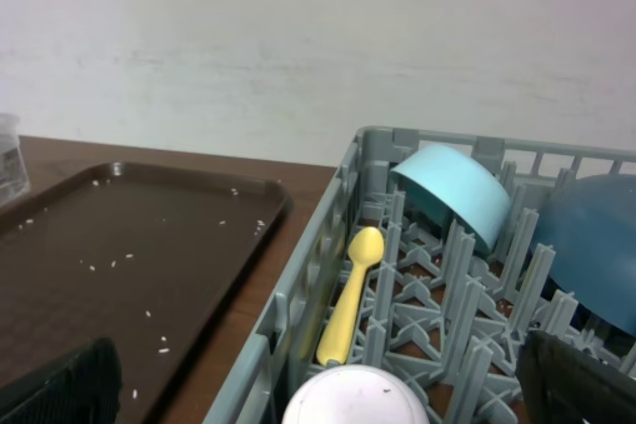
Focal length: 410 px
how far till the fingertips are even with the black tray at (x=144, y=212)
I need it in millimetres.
About 376 millimetres, forward only.
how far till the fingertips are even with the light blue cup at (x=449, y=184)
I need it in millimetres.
About 247 millimetres, forward only.
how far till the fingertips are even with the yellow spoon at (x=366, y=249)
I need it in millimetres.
About 260 millimetres, forward only.
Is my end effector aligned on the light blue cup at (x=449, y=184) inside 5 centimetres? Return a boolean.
False
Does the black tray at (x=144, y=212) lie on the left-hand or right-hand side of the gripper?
I'd say left.
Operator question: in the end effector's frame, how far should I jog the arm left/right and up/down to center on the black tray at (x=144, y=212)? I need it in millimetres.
In the gripper frame, pointing the fingers straight at the black tray at (x=144, y=212) calls for a shift of 204 millimetres to the left and 122 millimetres down.
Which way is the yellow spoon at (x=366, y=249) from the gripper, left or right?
For the yellow spoon at (x=366, y=249), it's right.
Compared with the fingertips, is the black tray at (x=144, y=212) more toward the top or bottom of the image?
The black tray at (x=144, y=212) is nearer the top of the image than the fingertips.
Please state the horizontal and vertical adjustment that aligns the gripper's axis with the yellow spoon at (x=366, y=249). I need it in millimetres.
In gripper coordinates, pointing the fingers straight at the yellow spoon at (x=366, y=249) calls for a shift of 50 millimetres to the right and 110 millimetres down.
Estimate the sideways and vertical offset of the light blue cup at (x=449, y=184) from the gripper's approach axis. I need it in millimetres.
It's 113 millimetres to the right and 41 millimetres down in the gripper's frame.
